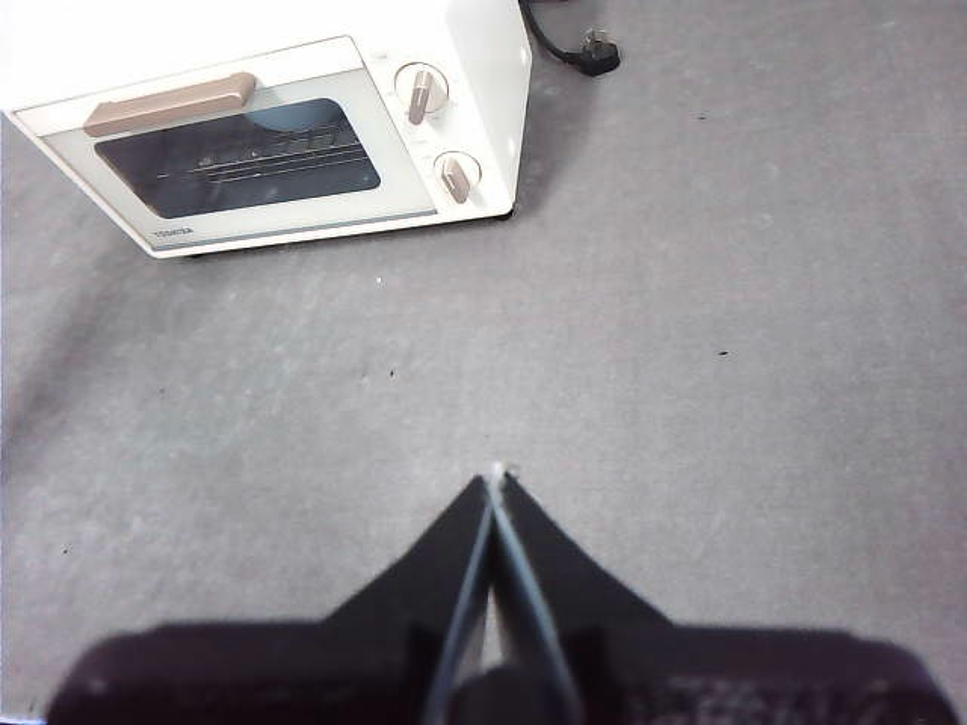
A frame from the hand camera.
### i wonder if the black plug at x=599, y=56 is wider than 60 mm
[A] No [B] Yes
A

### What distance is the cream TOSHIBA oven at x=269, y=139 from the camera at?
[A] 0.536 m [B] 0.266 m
A

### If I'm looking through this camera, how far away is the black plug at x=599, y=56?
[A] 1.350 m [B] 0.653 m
B

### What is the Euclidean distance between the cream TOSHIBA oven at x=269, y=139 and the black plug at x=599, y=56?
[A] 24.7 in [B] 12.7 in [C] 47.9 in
B

